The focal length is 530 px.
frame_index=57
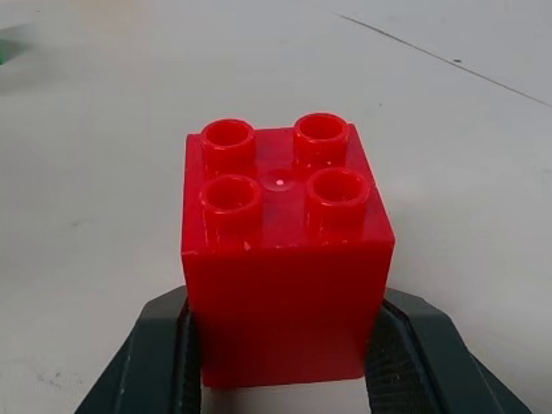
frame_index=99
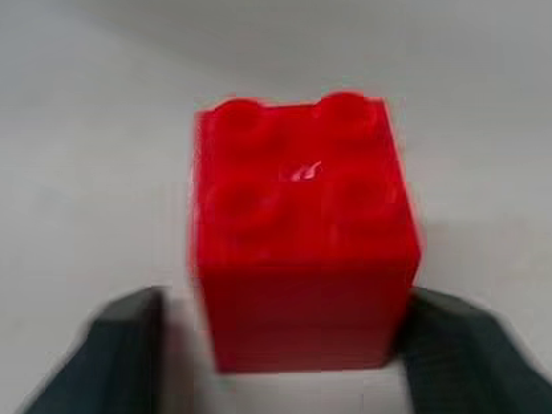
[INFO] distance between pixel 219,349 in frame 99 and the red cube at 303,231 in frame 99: 3 centimeters
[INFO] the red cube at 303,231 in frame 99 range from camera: 8 centimeters
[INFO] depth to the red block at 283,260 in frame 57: 8 centimeters
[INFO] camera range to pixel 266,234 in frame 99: 8 centimeters
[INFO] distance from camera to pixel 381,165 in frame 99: 9 centimeters
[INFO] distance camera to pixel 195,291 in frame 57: 8 centimeters
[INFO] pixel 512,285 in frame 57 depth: 11 centimeters
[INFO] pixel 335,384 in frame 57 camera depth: 9 centimeters
